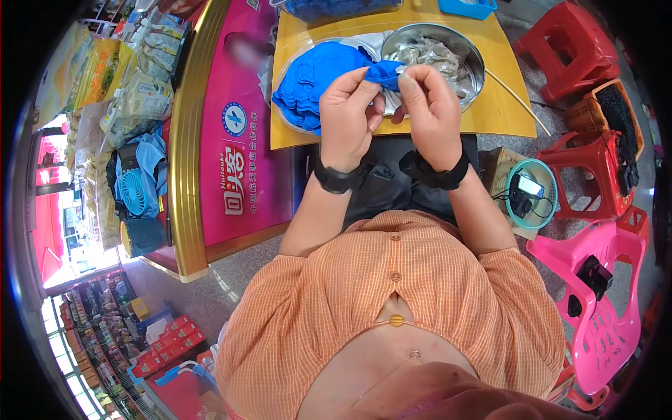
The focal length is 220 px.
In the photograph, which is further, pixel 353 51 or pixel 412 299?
pixel 353 51

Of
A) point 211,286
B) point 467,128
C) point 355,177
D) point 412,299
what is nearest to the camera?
point 412,299

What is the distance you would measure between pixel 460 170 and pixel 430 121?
0.254ft

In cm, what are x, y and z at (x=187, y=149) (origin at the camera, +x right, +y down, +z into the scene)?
(-28.4, -12.3, 31.0)

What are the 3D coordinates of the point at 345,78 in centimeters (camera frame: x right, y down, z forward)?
(0.5, -16.2, 21.6)

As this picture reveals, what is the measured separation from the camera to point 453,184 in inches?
9.65

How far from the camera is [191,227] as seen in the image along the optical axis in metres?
0.332

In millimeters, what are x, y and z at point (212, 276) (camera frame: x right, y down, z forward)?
(-862, 406, 1214)

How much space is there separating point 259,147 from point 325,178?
373 millimetres

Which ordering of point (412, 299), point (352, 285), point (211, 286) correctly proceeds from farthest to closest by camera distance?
point (211, 286), point (352, 285), point (412, 299)

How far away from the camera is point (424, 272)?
0.766 ft

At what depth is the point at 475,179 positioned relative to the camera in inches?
9.59

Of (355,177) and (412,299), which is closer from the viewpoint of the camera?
(412,299)

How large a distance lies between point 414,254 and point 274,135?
389 mm

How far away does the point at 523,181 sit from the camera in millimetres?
540

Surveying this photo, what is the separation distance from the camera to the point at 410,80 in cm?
18.8

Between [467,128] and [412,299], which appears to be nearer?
[412,299]

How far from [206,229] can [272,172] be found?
0.290 m

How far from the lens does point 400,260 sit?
0.829 feet

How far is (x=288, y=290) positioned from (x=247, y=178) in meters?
0.363

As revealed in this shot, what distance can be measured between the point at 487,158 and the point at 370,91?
2.431ft

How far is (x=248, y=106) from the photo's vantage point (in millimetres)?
510

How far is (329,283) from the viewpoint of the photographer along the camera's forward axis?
243 millimetres
